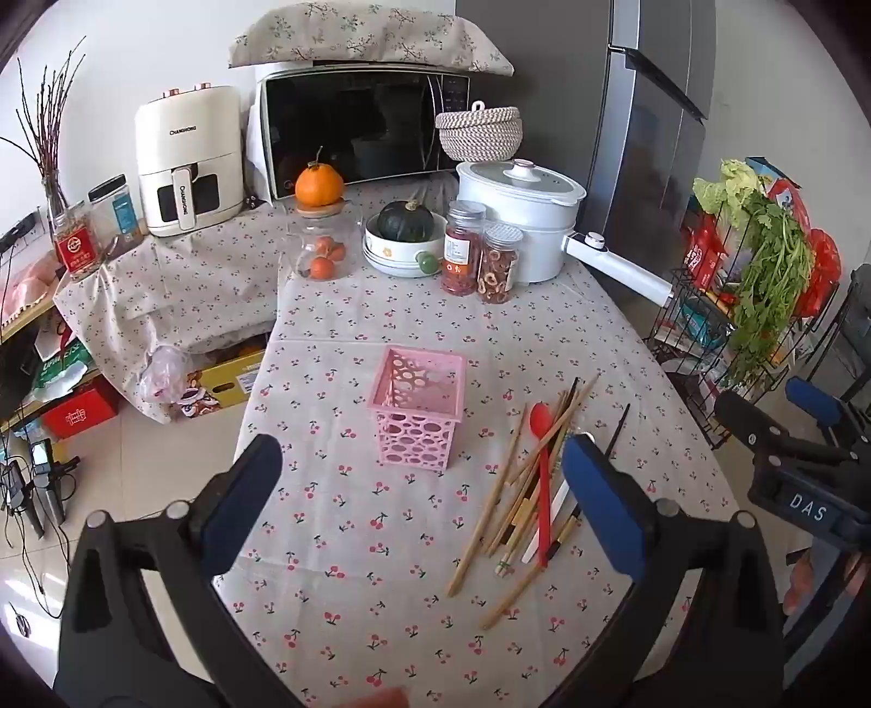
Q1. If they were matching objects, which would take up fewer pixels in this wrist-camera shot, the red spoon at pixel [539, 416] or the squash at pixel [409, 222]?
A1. the squash

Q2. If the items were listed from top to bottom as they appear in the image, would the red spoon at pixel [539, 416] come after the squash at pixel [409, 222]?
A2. yes

